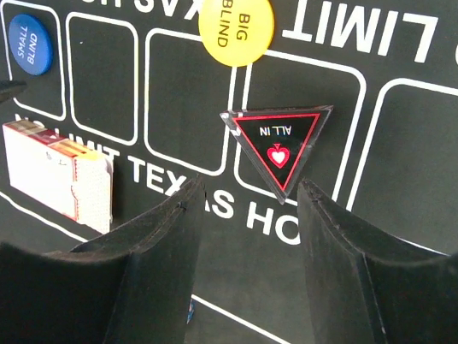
<question>Moving the triangle toward the blue button: is that a move to the left or to the right in this view?</question>
<answer>left</answer>
<question>To get the triangle onto the blue button, is the required image direction down or up?</question>
<answer>up</answer>
<question>Would the fingertips overshoot the triangle if the gripper advanced 2 cm? Return a boolean.</question>
<answer>false</answer>
